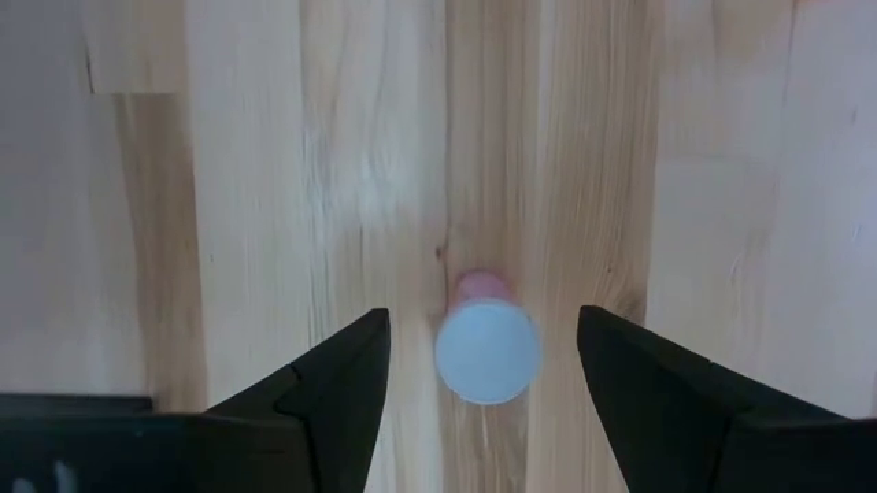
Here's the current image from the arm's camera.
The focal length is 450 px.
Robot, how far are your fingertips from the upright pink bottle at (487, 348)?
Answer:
0.5cm
